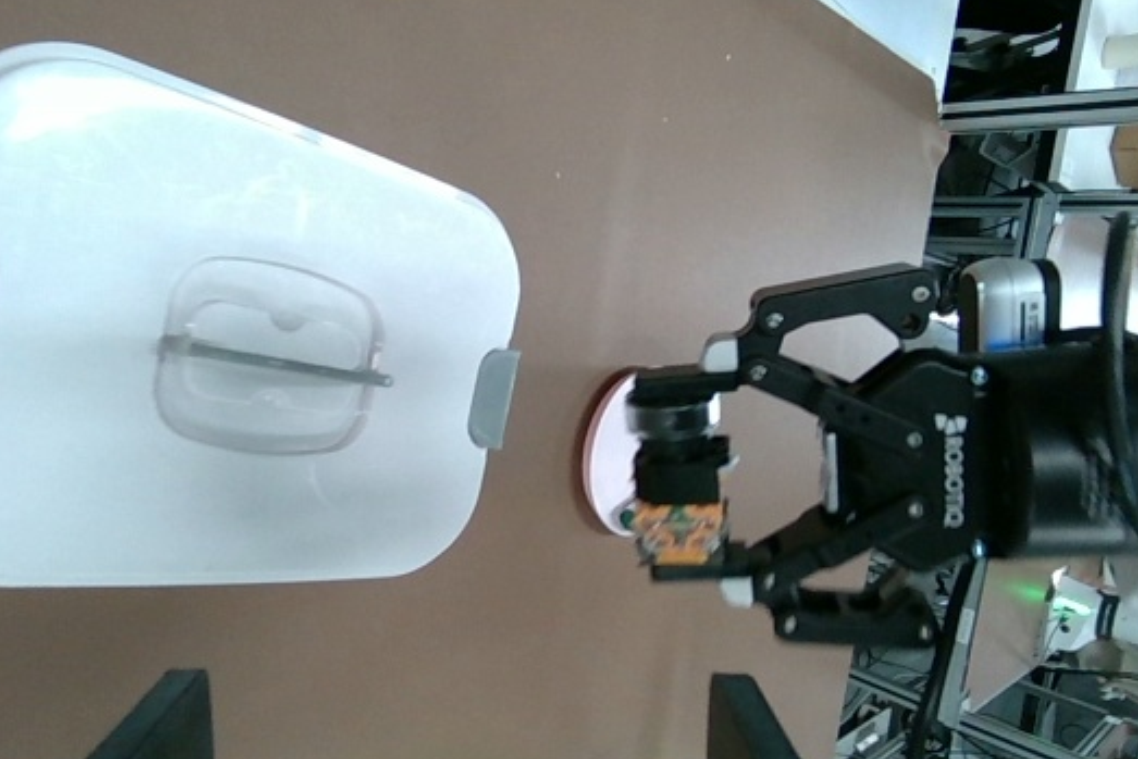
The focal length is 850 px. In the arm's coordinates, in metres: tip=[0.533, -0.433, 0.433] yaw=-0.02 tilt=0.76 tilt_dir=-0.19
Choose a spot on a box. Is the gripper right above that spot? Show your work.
Box: pixel (188, 327)
Going straight down, the gripper lands at: (49, 457)
Error right in the image ≈ 0.067 m
Error up in the image ≈ 0.050 m
Image right, in the arm's axes = (cos(yaw), sin(yaw)) = (cos(-0.02), sin(-0.02)) = (1.000, -0.020)
Image up, in the arm's axes = (-sin(yaw), cos(yaw)) = (0.020, 1.000)
Move = error right * image right + error up * image up = 0.067 * (1.000, -0.020) + 0.050 * (0.020, 1.000) = (0.068, 0.049) m
Target = tip + move = (0.533, -0.433) + (0.068, 0.049) = (0.601, -0.384) m
Distance to move = sqrt(0.068^2 + 0.049^2) = 0.084 m
Lined up (within 0.02 m)? 0.084 >= 0.02, so no
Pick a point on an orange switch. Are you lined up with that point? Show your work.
Orange switch: pixel (682, 488)
Going straight down, the gripper lands at: (49, 457)
Error right in the image ≈ 0.174 m
Error up in the image ≈ -0.010 m
Image right, in the arm's axes = (cos(yaw), sin(yaw)) = (cos(-0.02), sin(-0.02)) = (1.000, -0.020)
Image up, in the arm's axes = (-sin(yaw), cos(yaw)) = (0.020, 1.000)
Move = error right * image right + error up * image up = 0.174 * (1.000, -0.020) + (-0.010) * (0.020, 1.000) = (0.174, -0.013) m
Target = tip + move = (0.533, -0.433) + (0.174, -0.013) = (0.707, -0.446) m
Distance to move = sqrt(0.174^2 + (-0.013)^2) = 0.174 m
Lined up (within 0.02 m)? 0.174 >= 0.02, so no
